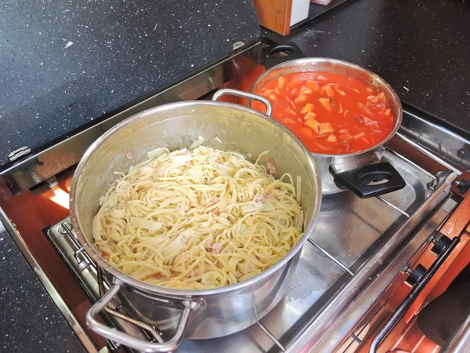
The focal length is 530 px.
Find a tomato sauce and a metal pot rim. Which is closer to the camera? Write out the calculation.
Tomato sauce: at (330, 111), depth ≈ 76.3 cm
Metal pot rim: at (173, 291), depth ≈ 47.0 cm
Compare the depths: 47.0 < 76.3
Closer: metal pot rim
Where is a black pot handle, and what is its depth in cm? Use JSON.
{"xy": [370, 176], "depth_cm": 63.6}
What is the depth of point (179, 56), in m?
0.77
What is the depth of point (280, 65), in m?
0.78
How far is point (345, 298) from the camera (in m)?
0.61
